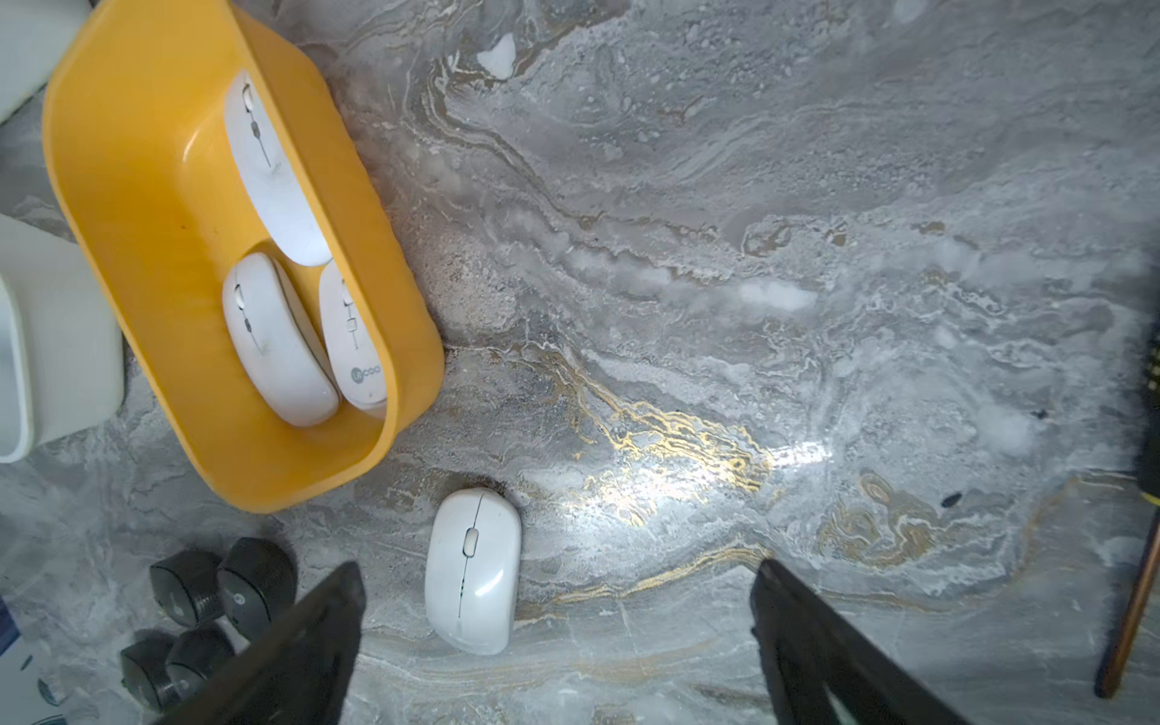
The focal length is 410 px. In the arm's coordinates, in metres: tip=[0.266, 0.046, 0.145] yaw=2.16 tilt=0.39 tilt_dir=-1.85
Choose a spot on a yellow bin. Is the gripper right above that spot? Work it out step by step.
Yellow bin: at (125, 188)
Going straight down, the gripper lands at: (630, 409)
Offset right in the image ~ -0.317 m
Offset up in the image ~ 0.119 m
Image right, in the arm's axes = (cos(yaw), sin(yaw)) = (cos(2.16), sin(2.16)) = (-0.556, 0.831)
Image up, in the arm's axes = (-sin(yaw), cos(yaw)) = (-0.831, -0.556)
Move = offset right * image right + offset up * image up = -0.317 * (-0.556, 0.831) + 0.119 * (-0.831, -0.556) = (0.077, -0.330) m
Target = tip + move = (0.266, 0.046) + (0.077, -0.330) = (0.343, -0.284) m
Length of the move = sqrt(0.077**2 + (-0.330)**2) = 0.339 m
Lined up (within 0.02 m)? 0.339 >= 0.02, so no
